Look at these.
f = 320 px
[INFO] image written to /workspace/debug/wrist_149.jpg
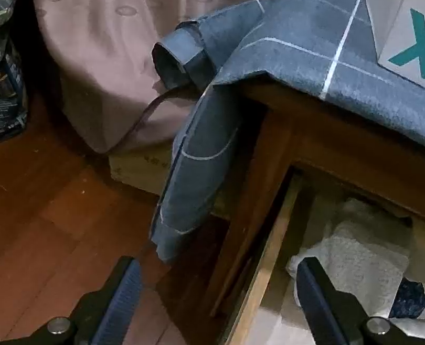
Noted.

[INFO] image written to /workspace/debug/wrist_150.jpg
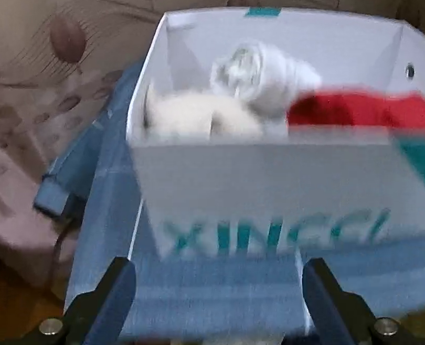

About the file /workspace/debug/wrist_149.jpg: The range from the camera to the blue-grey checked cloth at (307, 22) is 8 inches.
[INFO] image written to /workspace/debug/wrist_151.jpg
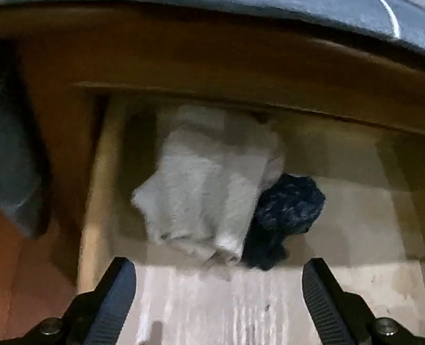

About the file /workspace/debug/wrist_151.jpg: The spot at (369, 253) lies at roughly 12 inches from the camera.
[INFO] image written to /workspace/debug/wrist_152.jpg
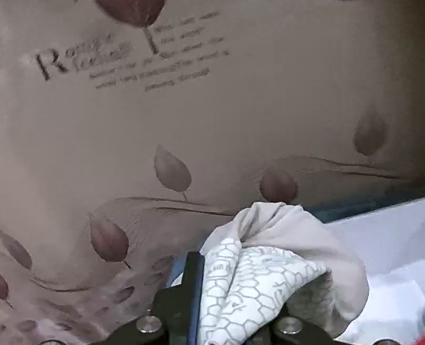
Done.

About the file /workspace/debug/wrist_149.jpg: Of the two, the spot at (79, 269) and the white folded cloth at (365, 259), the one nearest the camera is the white folded cloth at (365, 259).
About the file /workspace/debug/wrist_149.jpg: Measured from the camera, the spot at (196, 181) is 10 inches away.
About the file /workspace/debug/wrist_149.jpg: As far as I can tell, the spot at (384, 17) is 7 inches from the camera.
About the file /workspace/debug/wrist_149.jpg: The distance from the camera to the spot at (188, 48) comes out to 18 inches.
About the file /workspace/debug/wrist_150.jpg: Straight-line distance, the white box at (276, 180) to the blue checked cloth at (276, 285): 3 inches.
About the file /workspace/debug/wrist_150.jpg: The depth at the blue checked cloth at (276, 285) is 8 inches.
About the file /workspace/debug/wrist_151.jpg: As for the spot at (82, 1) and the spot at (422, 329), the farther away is the spot at (422, 329).
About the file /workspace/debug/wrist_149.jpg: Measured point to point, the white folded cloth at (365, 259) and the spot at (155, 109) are 16 inches apart.
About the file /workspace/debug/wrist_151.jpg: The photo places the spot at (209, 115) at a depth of 10 inches.
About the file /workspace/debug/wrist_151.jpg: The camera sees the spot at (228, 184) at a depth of 9 inches.
